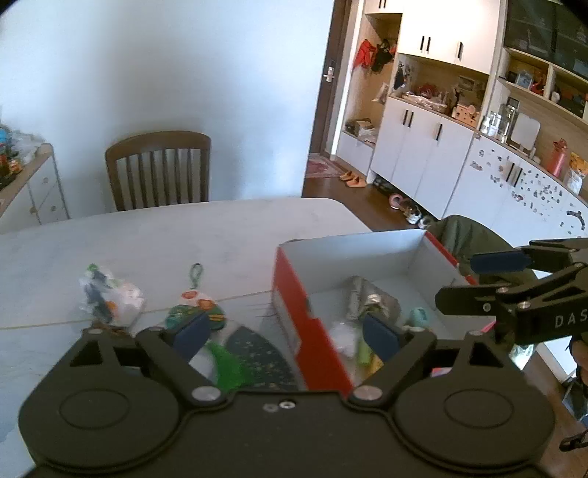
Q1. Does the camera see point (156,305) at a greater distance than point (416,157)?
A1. no

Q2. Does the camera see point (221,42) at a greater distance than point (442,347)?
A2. yes

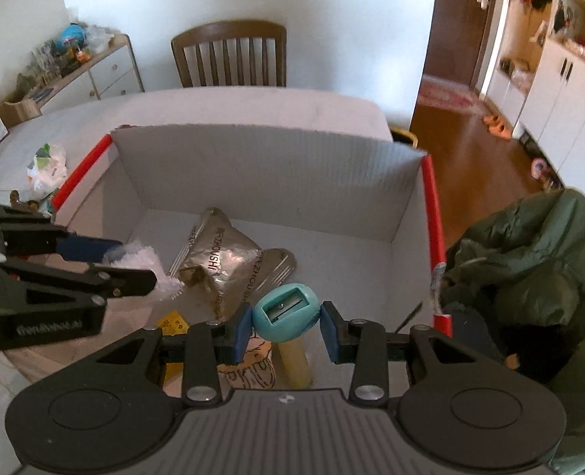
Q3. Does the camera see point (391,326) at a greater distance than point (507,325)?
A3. no

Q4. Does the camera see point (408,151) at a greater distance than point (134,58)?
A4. no

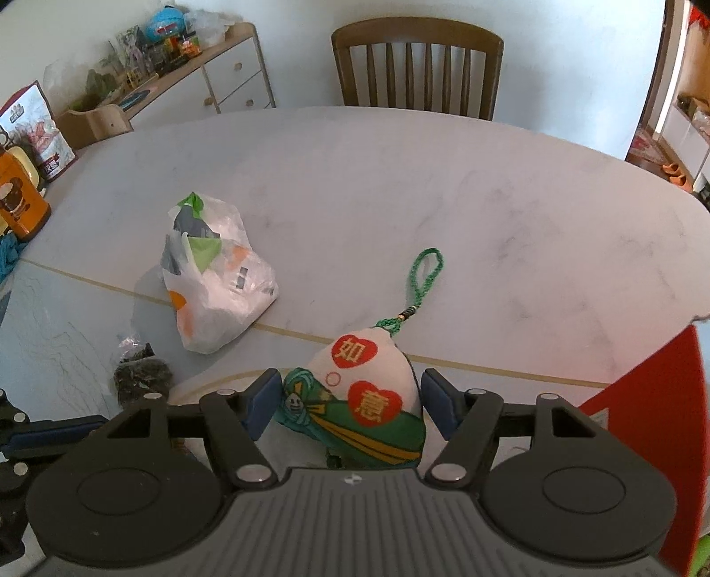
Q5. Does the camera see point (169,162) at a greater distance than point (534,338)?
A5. yes

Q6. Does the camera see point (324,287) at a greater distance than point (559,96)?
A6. no

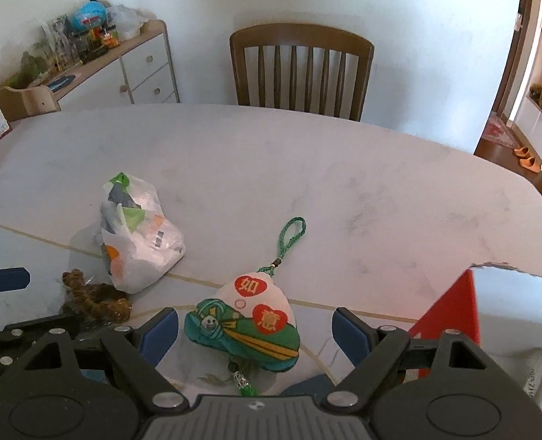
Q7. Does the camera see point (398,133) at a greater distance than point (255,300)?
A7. yes

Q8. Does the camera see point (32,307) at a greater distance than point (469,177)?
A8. no

